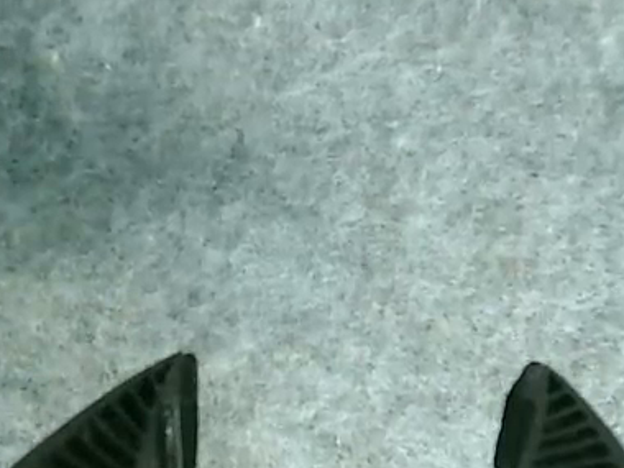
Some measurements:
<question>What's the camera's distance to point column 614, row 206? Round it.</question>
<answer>7 in</answer>
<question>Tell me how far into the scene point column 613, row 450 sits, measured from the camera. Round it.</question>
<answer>4 in</answer>
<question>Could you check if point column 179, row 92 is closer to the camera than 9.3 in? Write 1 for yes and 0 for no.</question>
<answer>1</answer>
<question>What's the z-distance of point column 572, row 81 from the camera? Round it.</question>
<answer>7 in</answer>
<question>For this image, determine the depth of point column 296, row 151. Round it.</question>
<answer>7 in</answer>
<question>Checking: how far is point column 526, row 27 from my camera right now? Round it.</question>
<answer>7 in</answer>
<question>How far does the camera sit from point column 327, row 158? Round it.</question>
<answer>7 in</answer>
